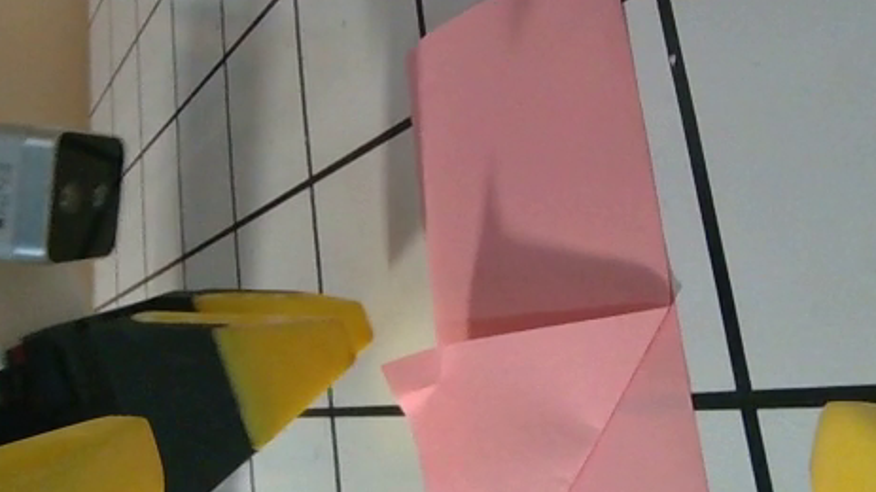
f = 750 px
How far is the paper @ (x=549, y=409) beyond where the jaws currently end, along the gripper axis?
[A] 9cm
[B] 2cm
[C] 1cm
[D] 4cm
A
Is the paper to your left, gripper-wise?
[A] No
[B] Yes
A
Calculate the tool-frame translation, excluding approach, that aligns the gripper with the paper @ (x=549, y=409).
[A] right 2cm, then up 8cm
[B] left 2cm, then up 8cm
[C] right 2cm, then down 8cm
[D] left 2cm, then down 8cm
C
